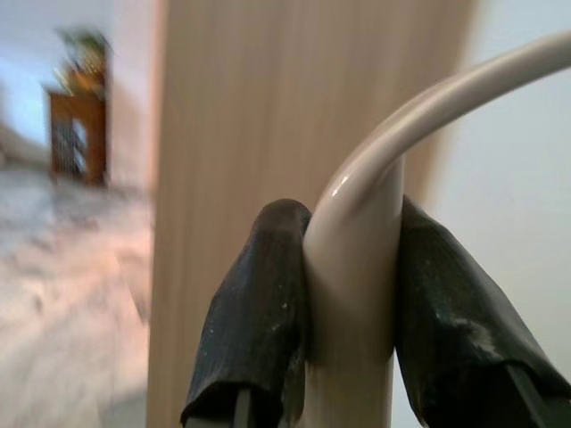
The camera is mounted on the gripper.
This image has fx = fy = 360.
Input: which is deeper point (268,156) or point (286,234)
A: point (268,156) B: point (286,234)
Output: A
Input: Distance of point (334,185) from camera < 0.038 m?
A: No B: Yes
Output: A
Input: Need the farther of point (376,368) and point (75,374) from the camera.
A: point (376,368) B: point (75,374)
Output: B
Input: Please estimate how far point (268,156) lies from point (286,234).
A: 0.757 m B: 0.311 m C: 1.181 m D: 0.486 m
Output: D
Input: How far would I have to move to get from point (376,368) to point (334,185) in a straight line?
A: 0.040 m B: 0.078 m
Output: A
